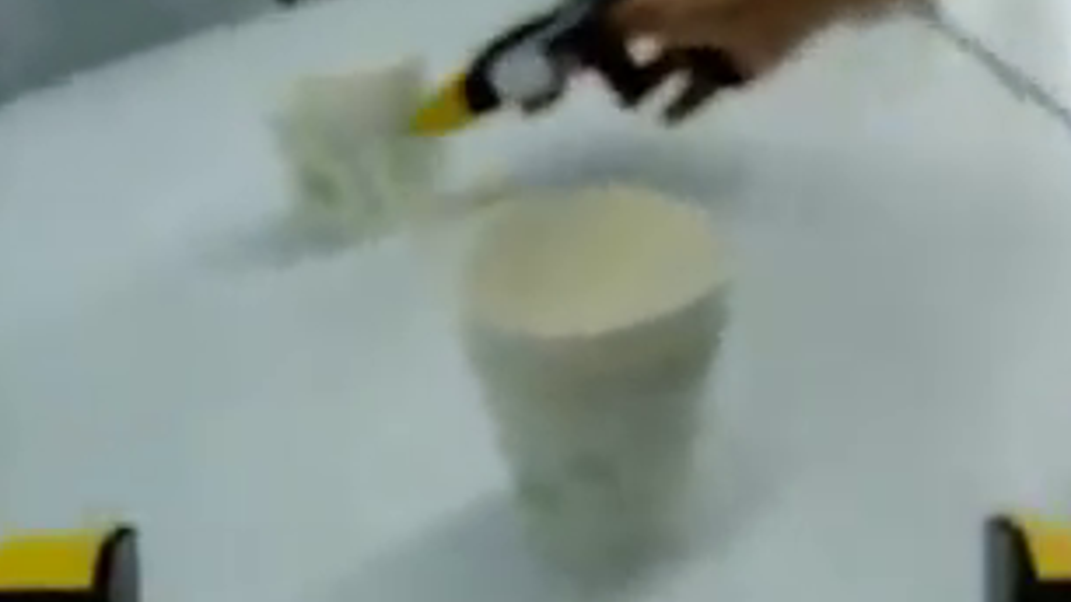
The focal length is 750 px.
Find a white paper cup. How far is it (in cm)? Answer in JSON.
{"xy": [600, 281], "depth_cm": 18.4}
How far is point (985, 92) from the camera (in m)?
0.562
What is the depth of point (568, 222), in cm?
20.9
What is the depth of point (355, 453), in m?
0.277
